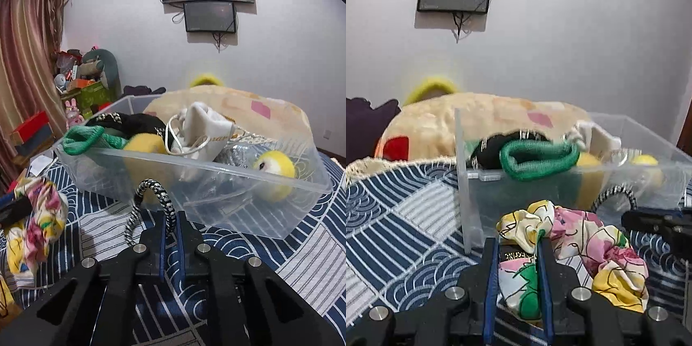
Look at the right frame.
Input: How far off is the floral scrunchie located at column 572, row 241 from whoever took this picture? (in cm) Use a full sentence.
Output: The distance between the lens and the floral scrunchie located at column 572, row 241 is 12.2 centimetres.
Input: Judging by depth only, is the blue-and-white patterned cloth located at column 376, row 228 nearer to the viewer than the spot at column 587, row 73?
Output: Yes.
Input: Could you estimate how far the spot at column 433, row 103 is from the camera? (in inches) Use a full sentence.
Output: The spot at column 433, row 103 has a depth from the camera of 29.1 inches.
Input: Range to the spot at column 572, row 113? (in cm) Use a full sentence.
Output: Seen from the camera, the spot at column 572, row 113 lies at a depth of 89.8 centimetres.
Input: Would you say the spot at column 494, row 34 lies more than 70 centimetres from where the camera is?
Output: Yes.
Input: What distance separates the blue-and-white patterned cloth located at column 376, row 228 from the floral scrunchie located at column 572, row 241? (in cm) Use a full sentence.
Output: The 3D distance between the blue-and-white patterned cloth located at column 376, row 228 and the floral scrunchie located at column 572, row 241 comes to 18.7 centimetres.
